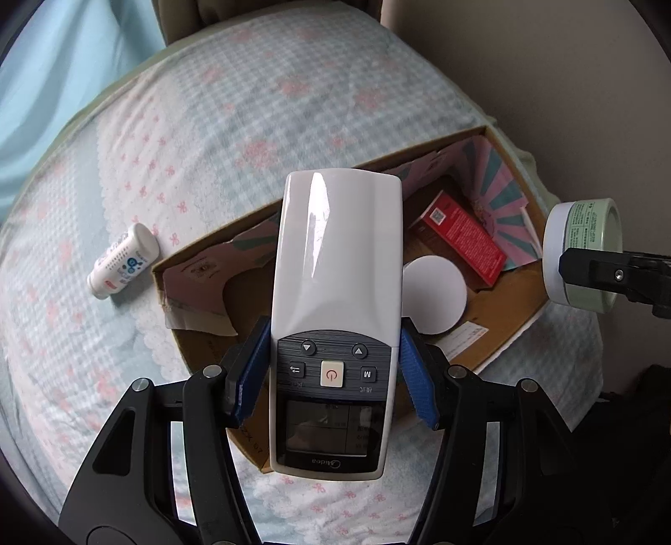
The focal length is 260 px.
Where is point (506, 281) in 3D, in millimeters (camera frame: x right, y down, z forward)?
(190, 25, 242)

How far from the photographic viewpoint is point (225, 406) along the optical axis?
0.063 metres

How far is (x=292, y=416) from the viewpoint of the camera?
0.092 metres

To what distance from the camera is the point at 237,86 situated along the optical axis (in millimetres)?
312

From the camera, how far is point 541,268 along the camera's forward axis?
0.212m

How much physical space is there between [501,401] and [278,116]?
1.196ft

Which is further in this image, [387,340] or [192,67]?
[192,67]

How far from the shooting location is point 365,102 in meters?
0.318

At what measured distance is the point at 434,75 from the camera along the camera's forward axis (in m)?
0.341

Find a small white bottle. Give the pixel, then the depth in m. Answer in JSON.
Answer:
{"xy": [122, 262], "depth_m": 0.220}

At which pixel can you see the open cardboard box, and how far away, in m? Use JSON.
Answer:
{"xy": [510, 331], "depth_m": 0.170}

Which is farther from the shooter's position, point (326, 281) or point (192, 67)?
point (192, 67)

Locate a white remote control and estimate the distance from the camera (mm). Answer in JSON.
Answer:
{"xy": [336, 268], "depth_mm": 105}

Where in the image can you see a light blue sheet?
(63, 84)

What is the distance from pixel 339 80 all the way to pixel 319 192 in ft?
1.051

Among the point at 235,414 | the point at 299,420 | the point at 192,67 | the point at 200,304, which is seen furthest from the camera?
the point at 192,67

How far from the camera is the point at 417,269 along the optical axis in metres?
0.223

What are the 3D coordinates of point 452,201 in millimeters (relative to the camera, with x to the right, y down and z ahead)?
(122, -61, 246)

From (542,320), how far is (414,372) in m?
0.324

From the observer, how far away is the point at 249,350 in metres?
0.088

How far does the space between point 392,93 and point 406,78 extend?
56 millimetres
